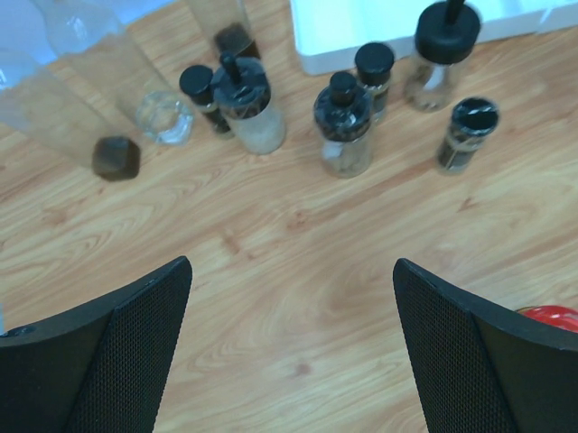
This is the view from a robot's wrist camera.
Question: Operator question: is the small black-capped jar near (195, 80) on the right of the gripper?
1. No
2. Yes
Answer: 1. No

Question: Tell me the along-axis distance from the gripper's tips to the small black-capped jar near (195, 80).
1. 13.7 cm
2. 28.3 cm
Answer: 2. 28.3 cm

